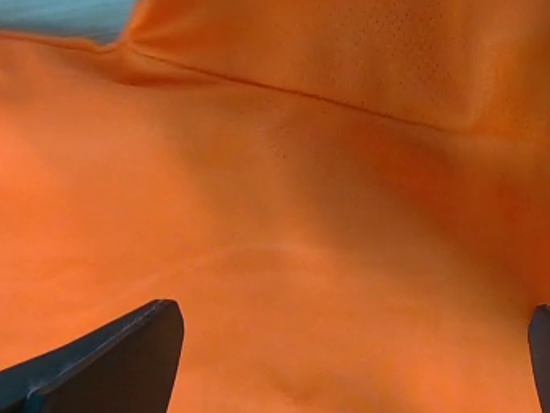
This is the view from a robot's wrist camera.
Give the along-axis distance from the fingertip plane to the orange cloth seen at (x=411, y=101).
Answer:
Approximately 48 mm.
The orange cloth sits on which side of the fingers, left or right?
Answer:
Right, I think.
